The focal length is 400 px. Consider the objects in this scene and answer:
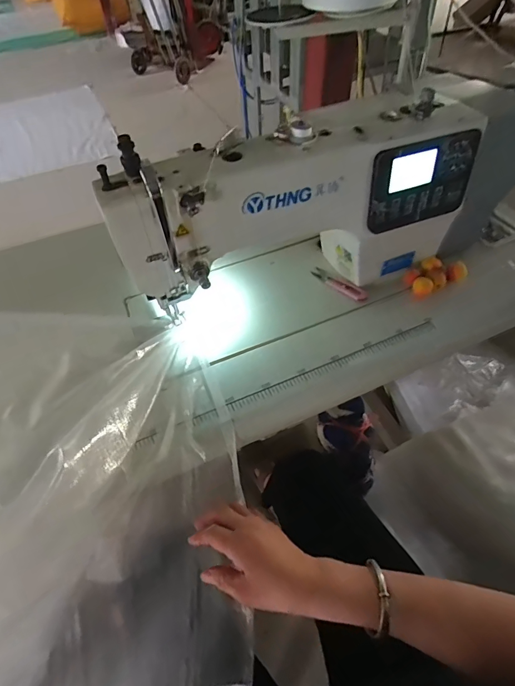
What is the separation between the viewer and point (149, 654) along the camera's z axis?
430mm

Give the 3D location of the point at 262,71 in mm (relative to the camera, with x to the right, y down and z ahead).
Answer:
(23, -1189, 1731)

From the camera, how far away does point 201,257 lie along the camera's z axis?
17.97 inches

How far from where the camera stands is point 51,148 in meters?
2.336

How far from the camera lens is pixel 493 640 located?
0.327m

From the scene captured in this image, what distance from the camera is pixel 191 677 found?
16.07 inches

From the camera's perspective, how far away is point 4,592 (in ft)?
1.148

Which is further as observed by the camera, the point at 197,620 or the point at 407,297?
the point at 407,297

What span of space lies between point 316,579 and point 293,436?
653mm

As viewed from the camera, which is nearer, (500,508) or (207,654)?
(207,654)

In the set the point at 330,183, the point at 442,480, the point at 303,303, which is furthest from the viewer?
the point at 442,480

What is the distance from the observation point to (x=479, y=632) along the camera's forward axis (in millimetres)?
334

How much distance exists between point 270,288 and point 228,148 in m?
0.240

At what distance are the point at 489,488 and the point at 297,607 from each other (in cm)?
47.9

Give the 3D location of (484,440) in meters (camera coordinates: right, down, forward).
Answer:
(0.428, 0.183, 0.747)

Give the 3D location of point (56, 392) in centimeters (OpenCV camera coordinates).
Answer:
(-24.4, 6.0, 48.0)

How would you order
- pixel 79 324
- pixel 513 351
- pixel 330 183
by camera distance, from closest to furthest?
pixel 330 183 < pixel 79 324 < pixel 513 351

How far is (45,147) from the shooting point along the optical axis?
234.4 centimetres

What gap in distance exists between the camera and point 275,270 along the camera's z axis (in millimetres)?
640

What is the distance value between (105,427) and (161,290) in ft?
0.570

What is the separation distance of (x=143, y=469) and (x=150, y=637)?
0.605 feet

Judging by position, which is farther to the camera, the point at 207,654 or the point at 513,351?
the point at 513,351

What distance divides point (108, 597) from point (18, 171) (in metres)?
2.628
